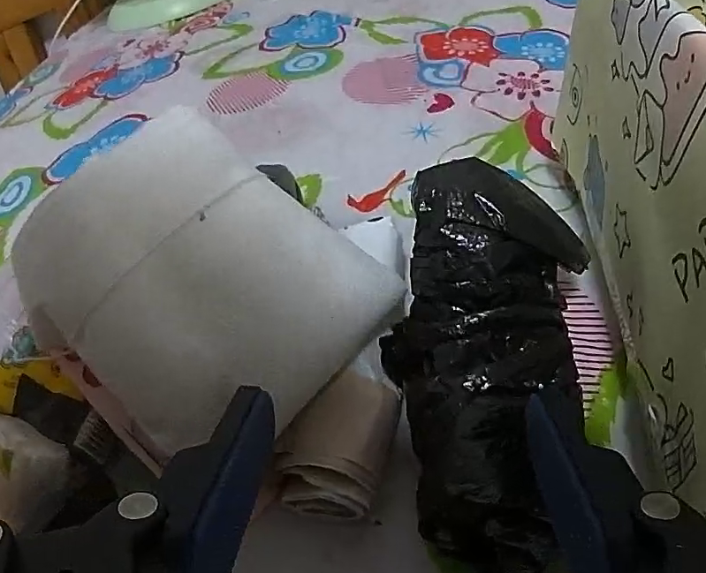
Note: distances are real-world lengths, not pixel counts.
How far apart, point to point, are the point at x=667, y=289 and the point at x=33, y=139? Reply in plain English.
Around 0.388 m, point to point.
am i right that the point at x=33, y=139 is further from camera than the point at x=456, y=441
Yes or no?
Yes.
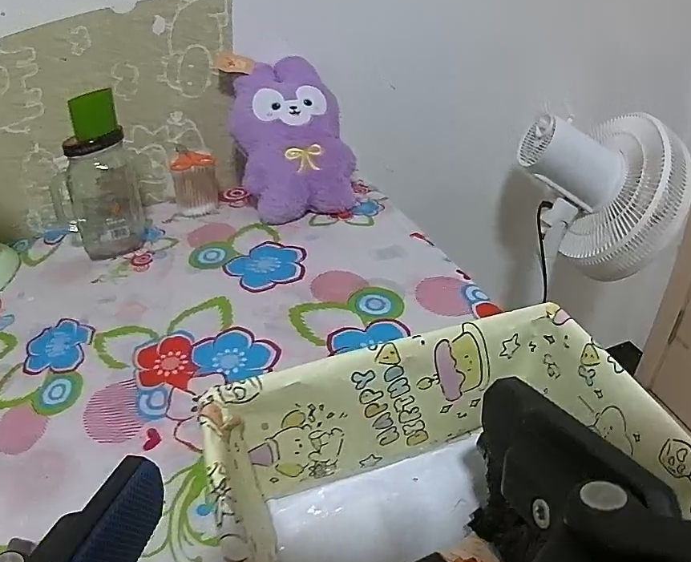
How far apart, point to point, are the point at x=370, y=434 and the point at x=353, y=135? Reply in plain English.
Around 0.547 m, point to point.
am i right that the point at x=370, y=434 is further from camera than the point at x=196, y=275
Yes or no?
No.
